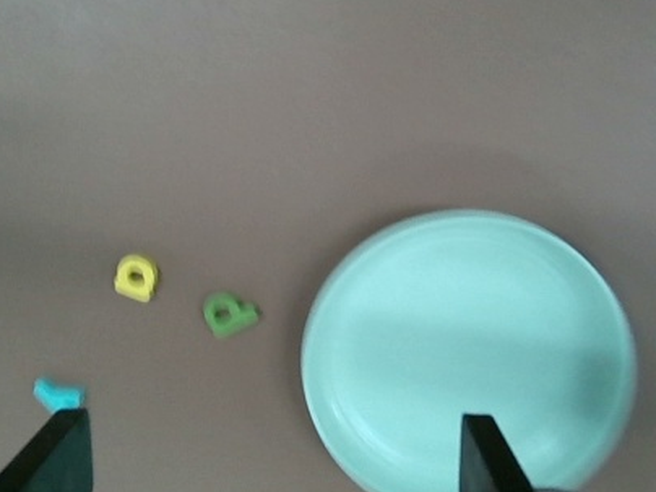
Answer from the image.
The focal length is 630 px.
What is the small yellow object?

It is a small letter-shaped piece with a hole in it, like a toy letter.

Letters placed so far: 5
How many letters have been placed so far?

5 letters have been placed so far.

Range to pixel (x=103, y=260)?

Around 415 mm

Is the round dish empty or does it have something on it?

Empty

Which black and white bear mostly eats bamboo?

The giant panda

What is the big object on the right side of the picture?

It is a round, light turquoise plate.

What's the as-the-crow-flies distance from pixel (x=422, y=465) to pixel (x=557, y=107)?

Around 247 mm

